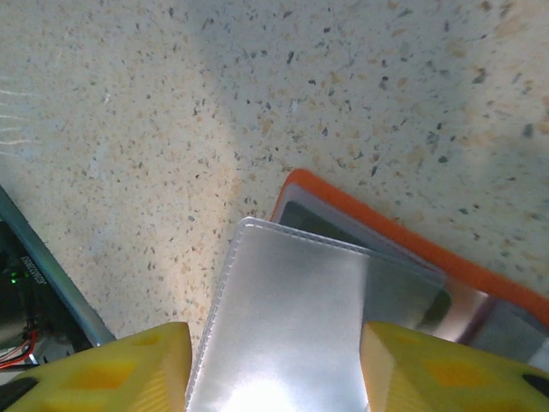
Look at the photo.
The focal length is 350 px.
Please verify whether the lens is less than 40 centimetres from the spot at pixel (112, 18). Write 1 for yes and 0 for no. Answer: 1
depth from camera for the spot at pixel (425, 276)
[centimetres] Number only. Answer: 9.3
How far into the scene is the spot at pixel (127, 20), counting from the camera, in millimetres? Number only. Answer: 179
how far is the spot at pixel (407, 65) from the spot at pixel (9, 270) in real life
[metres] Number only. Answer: 0.344
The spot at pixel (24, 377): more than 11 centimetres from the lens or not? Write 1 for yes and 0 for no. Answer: 0
